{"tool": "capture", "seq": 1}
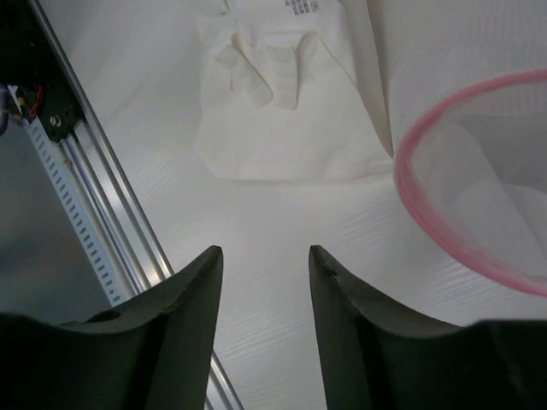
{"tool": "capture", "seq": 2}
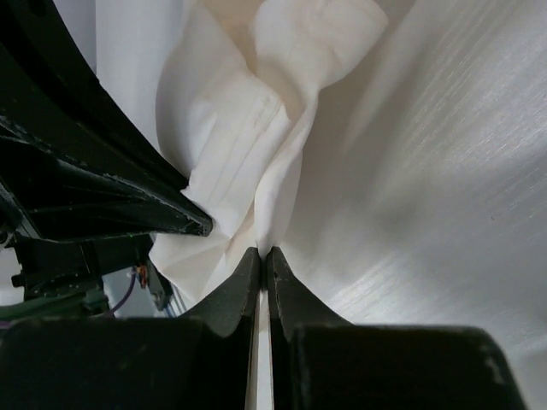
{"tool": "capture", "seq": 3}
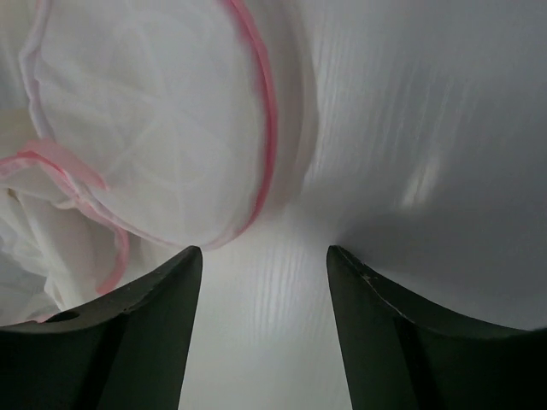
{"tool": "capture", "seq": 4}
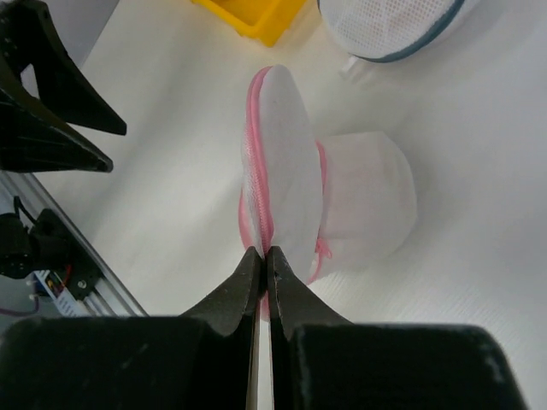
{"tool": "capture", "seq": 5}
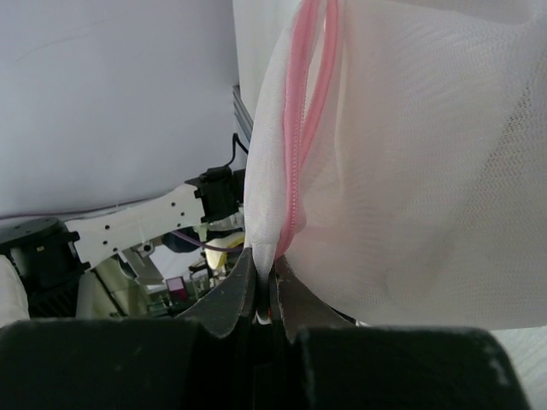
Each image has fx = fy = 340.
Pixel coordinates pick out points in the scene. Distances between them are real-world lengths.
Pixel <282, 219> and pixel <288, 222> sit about 0.2 cm from each other.
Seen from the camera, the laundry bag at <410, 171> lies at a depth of 18.8 cm.
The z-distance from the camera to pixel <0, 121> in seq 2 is 10.6 cm.
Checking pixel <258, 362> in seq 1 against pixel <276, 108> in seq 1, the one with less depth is pixel <276, 108> in seq 1.
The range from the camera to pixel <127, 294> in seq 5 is 486.6 cm.
